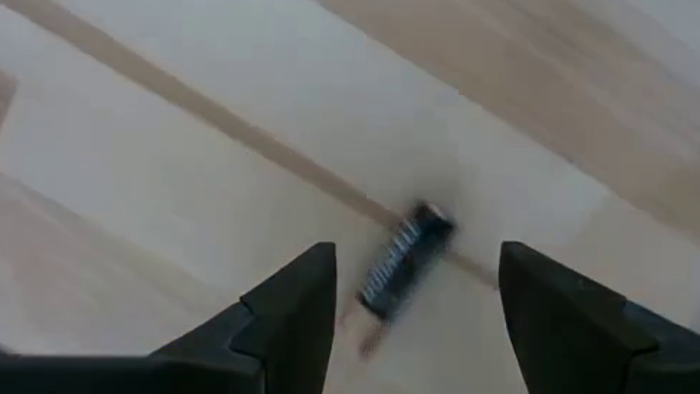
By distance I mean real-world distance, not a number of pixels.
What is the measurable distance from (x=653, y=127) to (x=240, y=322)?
122mm

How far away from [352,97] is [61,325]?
4.99 inches

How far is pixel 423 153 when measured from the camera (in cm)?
13.5

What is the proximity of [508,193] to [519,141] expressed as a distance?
0.015 metres

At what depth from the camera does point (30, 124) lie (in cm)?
14.6

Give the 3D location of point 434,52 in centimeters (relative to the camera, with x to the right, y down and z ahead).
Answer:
(2.4, -4.0, 12.8)

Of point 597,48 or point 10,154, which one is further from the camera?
point 10,154

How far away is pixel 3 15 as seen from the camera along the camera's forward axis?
0.139m

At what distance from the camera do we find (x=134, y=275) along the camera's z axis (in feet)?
0.512

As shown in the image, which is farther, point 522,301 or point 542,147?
point 542,147

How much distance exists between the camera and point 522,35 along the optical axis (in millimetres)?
124

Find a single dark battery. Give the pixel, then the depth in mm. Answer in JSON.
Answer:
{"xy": [400, 259], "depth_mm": 130}

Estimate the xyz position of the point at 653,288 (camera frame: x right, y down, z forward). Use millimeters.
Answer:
(92, 28, 138)

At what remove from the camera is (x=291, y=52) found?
0.132 m

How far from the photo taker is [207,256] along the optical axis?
15.1cm

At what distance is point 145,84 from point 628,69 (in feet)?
0.451

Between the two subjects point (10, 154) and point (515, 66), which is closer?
point (515, 66)

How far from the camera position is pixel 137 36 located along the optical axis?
0.136 meters
